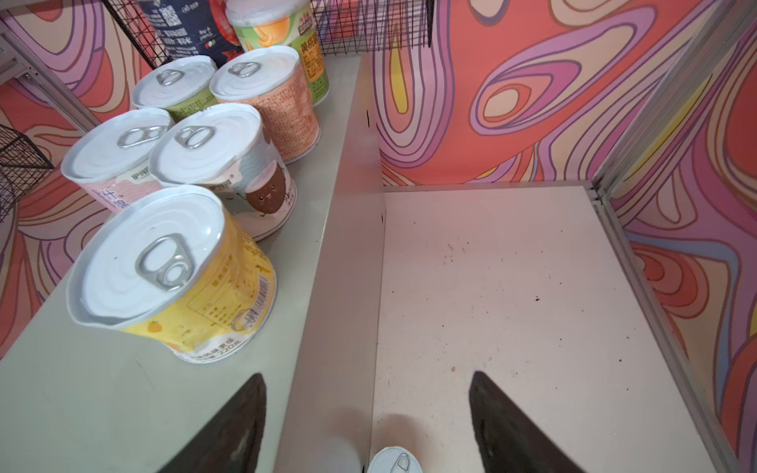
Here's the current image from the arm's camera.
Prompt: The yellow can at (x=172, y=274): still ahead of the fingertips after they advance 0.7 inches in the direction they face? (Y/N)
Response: Y.

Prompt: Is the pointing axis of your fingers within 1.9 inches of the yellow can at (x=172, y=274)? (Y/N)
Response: N.

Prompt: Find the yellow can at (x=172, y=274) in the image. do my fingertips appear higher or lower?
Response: Lower.

